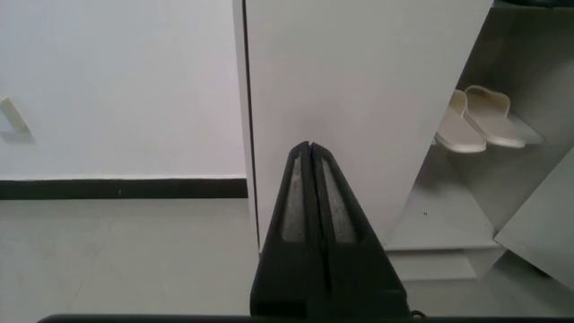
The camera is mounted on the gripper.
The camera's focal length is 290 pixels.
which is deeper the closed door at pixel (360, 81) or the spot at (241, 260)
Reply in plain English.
Looking at the closed door at pixel (360, 81) and the spot at (241, 260), the one further back is the spot at (241, 260).
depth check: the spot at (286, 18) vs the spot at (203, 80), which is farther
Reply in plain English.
When the spot at (286, 18) and the spot at (203, 80) are compared by camera distance, the farther is the spot at (203, 80).
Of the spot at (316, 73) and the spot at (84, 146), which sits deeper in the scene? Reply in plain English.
Comparing how far the spot at (316, 73) and the spot at (84, 146) are from the camera, the farther is the spot at (84, 146).
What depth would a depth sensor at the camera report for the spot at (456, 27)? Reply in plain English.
From the lens, the spot at (456, 27) is about 29.3 cm away.
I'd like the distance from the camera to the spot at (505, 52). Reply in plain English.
Looking through the camera, the spot at (505, 52) is about 58.0 cm away.
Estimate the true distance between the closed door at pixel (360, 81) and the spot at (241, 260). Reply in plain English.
The Euclidean distance from the closed door at pixel (360, 81) to the spot at (241, 260) measures 51.6 cm.
